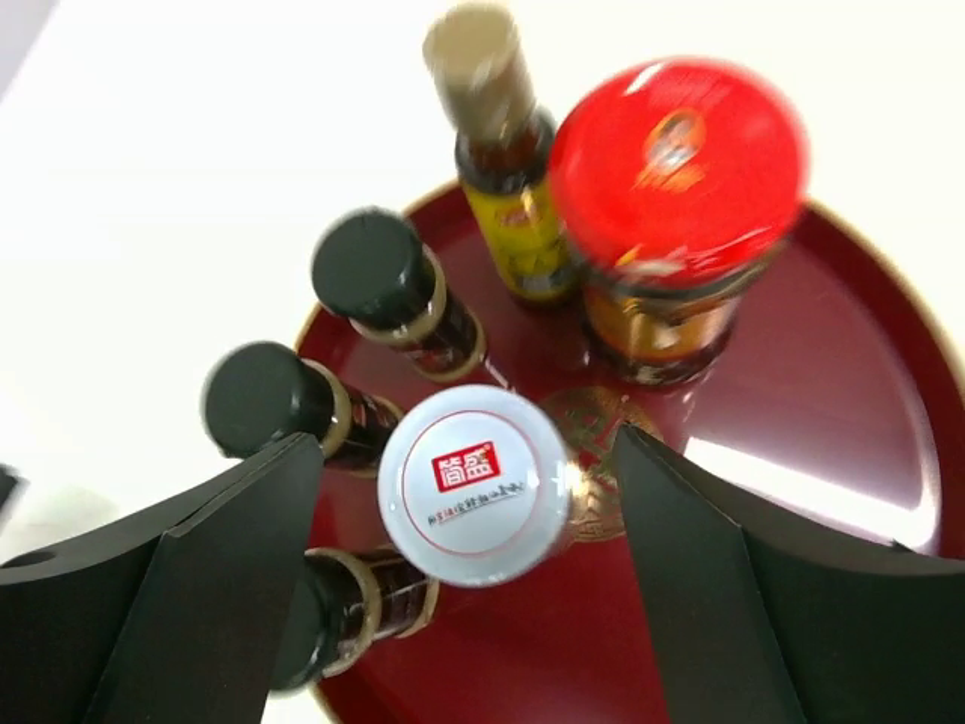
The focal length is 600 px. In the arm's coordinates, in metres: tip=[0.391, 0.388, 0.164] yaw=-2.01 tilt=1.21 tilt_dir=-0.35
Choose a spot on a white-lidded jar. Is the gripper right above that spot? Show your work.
White-lidded jar: at (475, 486)
Where the gripper would land: (497, 466)
Gap right in the image ≈ -0.006 m
Gap up in the image ≈ -0.005 m
Image right, in the arm's axes = (cos(yaw), sin(yaw)) = (cos(-2.01), sin(-2.01)) = (-0.425, -0.905)
Image up, in the arm's axes = (-sin(yaw), cos(yaw)) = (0.905, -0.425)
Move = gap right × image right + gap up × image up = -0.006 × (-0.425, -0.905) + (-0.005) × (0.905, -0.425) = (-0.002, 0.008) m
Goal = tip + move = (0.391, 0.388) + (-0.002, 0.008) = (0.389, 0.396) m
Distance to move = √((-0.002)² + 0.008²) = 0.008 m
Lined up (within 0.02 m)? 0.008 < 0.02, so yes
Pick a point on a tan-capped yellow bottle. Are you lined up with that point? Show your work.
Tan-capped yellow bottle: at (490, 76)
Where the gripper would land: (497, 466)
Gap right in the image ≈ 0.013 m
Gap up in the image ≈ 0.092 m
Image right, in the arm's axes = (cos(yaw), sin(yaw)) = (cos(-2.01), sin(-2.01)) = (-0.425, -0.905)
Image up, in the arm's axes = (-sin(yaw), cos(yaw)) = (0.905, -0.425)
Move = gap right × image right + gap up × image up = 0.013 × (-0.425, -0.905) + 0.092 × (0.905, -0.425) = (0.078, -0.051) m
Goal = tip + move = (0.391, 0.388) + (0.078, -0.051) = (0.469, 0.337) m
Distance to move = √(0.078² + (-0.051)²) = 0.093 m
Lined up (within 0.02 m)? 0.093 ≥ 0.02, so no
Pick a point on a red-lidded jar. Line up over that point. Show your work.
Red-lidded jar: at (679, 166)
Where the gripper would land: (497, 466)
Gap right in the image ≈ 0.059 m
Gap up in the image ≈ 0.067 m
Image right, in the arm's axes = (cos(yaw), sin(yaw)) = (cos(-2.01), sin(-2.01)) = (-0.425, -0.905)
Image up, in the arm's axes = (-sin(yaw), cos(yaw)) = (0.905, -0.425)
Move = gap right × image right + gap up × image up = 0.059 × (-0.425, -0.905) + 0.067 × (0.905, -0.425) = (0.036, -0.082) m
Goal = tip + move = (0.391, 0.388) + (0.036, -0.082) = (0.427, 0.306) m
Distance to move = √(0.036² + (-0.082)²) = 0.090 m
Lined up to begin with (within 0.02 m)? 0.090 ≥ 0.02, so no
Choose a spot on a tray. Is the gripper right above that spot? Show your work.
Tray: at (845, 377)
Where the gripper would land: (497, 466)
Gap right in the image ≈ 0.135 m
Gap up in the image ≈ 0.047 m
Image right, in the arm's axes = (cos(yaw), sin(yaw)) = (cos(-2.01), sin(-2.01)) = (-0.425, -0.905)
Image up, in the arm's axes = (-sin(yaw), cos(yaw)) = (0.905, -0.425)
Move = gap right × image right + gap up × image up = 0.135 × (-0.425, -0.905) + 0.047 × (0.905, -0.425) = (-0.015, -0.142) m
Goal = tip + move = (0.391, 0.388) + (-0.015, -0.142) = (0.376, 0.246) m
Distance to move = √((-0.015)² + (-0.142)²) = 0.143 m
Lined up (within 0.02 m)? 0.143 ≥ 0.02, so no
